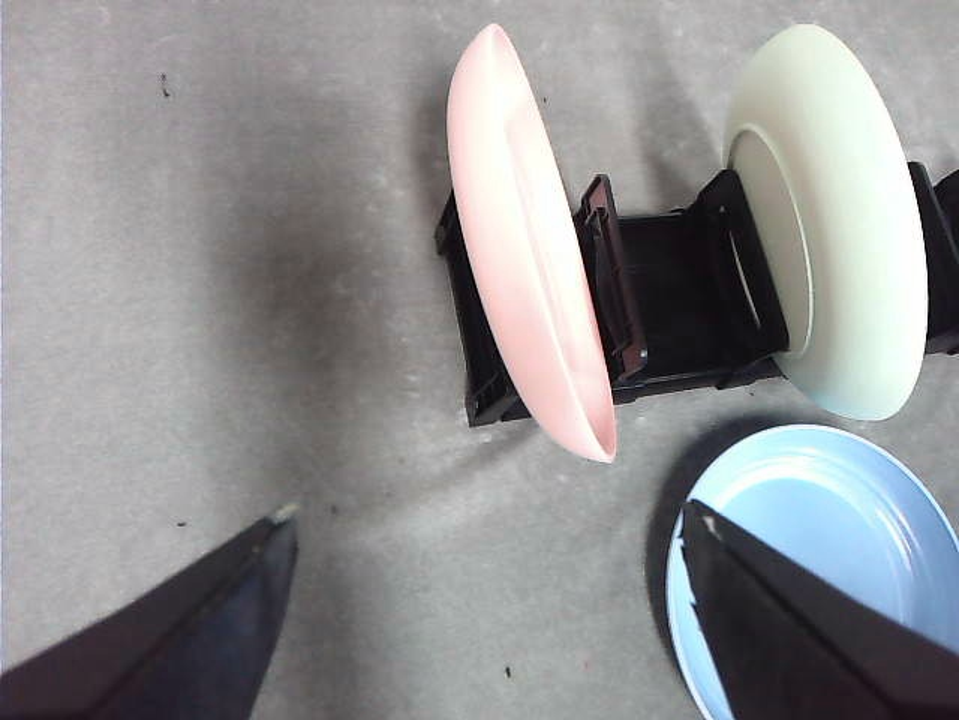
jaw tip to the pale green plate near (x=839, y=209) distance - 21.0 centimetres
pre-approach fingertip alignment for the blue plate near (x=826, y=555) - 20.1 centimetres right, then 18.3 centimetres down
the pink plate near (x=532, y=242) lateral offset from jaws - 1.3 centimetres right
TCP to the blue plate near (x=826, y=555) along tool axis - 23.9 centimetres
TCP lateral offset to the rack near (x=676, y=299) - 11.5 centimetres right
fingertips to the pink plate near (x=532, y=242) along approach axis - 12.9 centimetres
